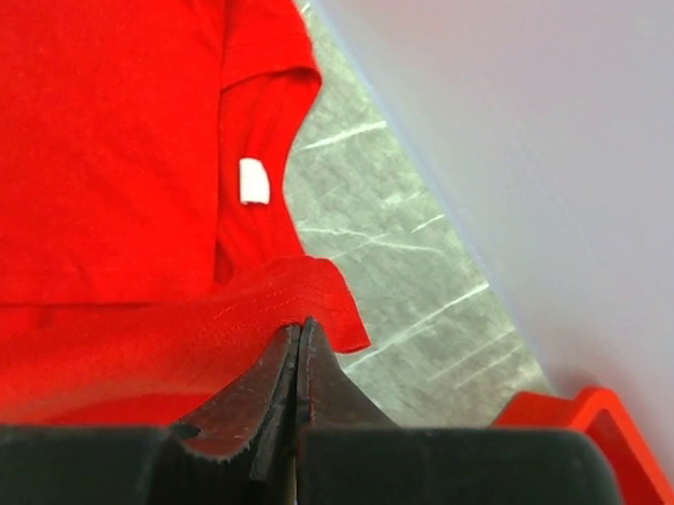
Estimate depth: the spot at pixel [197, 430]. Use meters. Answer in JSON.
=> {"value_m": 0.075}
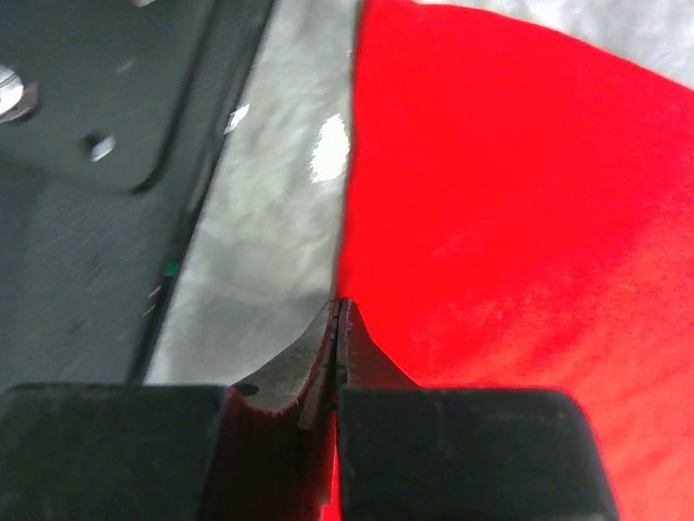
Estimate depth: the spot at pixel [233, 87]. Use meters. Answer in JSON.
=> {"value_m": 0.126}
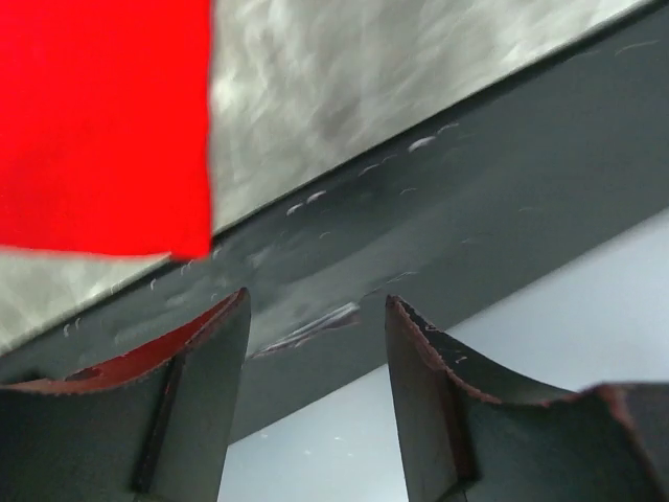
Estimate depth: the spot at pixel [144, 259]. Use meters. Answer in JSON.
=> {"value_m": 0.183}
